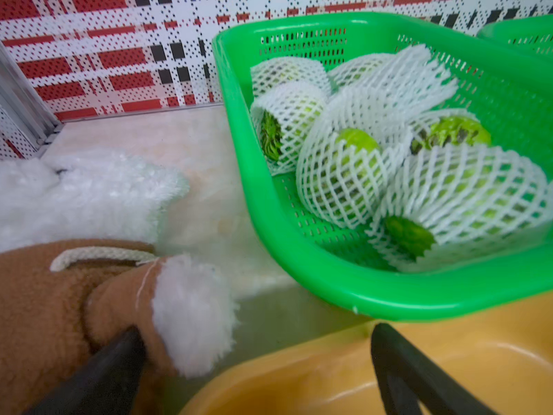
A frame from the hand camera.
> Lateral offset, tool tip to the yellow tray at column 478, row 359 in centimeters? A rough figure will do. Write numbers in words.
Fourteen centimetres right
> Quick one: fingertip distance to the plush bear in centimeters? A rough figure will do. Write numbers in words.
Fourteen centimetres
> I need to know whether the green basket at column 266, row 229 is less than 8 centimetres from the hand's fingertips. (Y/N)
Y
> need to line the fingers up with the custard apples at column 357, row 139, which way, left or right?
Right
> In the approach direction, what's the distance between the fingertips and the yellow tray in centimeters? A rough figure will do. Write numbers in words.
Three centimetres
